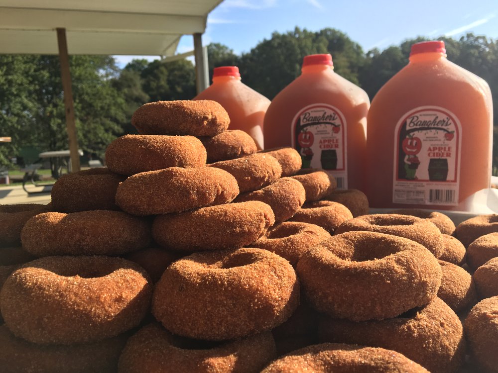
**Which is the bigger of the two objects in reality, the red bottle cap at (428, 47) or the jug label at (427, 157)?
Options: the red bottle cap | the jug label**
the jug label

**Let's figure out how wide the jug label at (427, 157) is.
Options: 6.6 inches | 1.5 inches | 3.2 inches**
3.2 inches

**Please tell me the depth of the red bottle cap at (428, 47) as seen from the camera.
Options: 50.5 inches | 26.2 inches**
26.2 inches

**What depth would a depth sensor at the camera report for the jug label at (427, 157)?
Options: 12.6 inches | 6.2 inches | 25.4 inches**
25.4 inches

